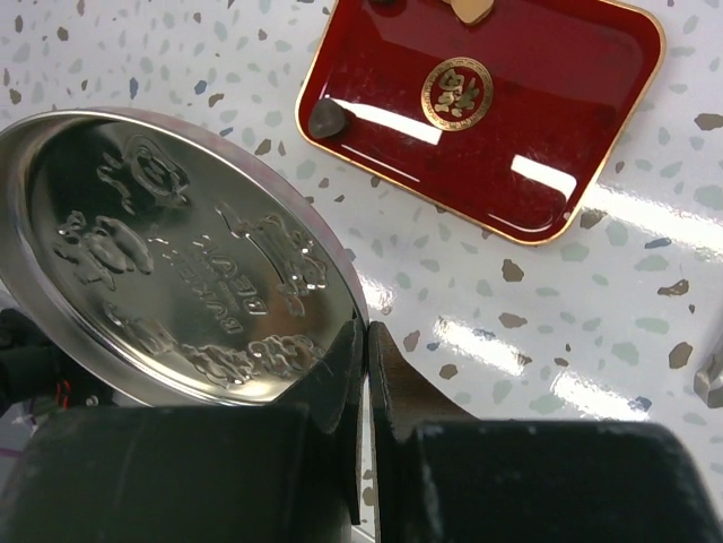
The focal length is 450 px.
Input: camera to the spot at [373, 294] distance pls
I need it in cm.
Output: About 38.9 centimeters.
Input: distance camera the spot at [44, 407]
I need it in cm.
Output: About 56.2 centimeters.
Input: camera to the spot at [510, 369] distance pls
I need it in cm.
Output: About 35.3 centimeters.
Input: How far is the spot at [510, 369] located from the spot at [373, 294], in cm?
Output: About 12.8 centimeters.
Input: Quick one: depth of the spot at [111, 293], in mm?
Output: About 173 millimeters.
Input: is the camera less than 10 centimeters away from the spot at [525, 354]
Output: No.
